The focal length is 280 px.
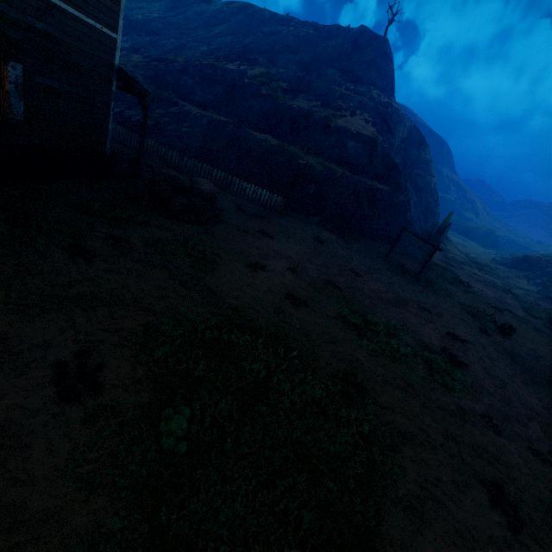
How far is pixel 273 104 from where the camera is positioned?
2417 cm

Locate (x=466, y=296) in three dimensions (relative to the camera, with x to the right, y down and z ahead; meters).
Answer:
(11.85, 1.26, 17.20)

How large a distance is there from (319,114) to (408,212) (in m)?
11.3

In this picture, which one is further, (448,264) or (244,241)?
(448,264)

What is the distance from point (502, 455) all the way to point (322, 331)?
15.0ft

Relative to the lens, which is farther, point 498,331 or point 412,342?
point 498,331

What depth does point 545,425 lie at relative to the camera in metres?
7.53

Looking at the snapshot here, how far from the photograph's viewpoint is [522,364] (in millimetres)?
10766

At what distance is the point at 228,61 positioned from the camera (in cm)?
3142

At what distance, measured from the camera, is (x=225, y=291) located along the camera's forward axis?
755 centimetres

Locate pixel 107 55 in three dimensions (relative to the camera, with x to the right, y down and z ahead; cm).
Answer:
(-580, -759, 950)

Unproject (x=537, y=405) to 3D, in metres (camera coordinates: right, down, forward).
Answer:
(7.95, 3.94, 8.38)

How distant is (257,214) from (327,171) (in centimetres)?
784

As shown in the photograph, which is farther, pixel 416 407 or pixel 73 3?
pixel 73 3

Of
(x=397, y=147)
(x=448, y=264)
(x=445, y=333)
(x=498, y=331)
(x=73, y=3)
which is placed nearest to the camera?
(x=73, y=3)

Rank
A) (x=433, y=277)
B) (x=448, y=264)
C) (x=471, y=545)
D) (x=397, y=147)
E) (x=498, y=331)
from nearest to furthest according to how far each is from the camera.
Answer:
1. (x=471, y=545)
2. (x=498, y=331)
3. (x=433, y=277)
4. (x=448, y=264)
5. (x=397, y=147)

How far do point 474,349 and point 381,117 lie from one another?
27.7 m

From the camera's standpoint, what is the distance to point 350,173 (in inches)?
819

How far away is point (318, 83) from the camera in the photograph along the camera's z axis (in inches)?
1183

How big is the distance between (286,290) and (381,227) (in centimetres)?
1582

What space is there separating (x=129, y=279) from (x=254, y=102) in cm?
2388

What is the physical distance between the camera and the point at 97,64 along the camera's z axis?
30.6 feet

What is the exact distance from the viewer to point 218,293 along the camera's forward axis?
23.9 ft
